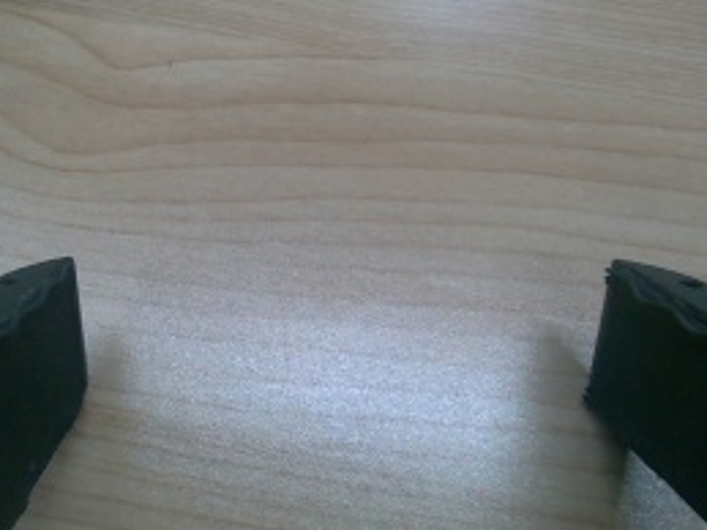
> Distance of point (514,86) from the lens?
Around 13.7 centimeters.
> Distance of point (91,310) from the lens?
Around 10.3 centimeters.
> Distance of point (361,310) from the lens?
Around 10.9 centimeters.
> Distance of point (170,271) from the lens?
Around 10.8 centimeters.
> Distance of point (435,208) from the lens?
Around 12.0 centimeters.
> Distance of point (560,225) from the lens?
Around 12.2 centimeters.
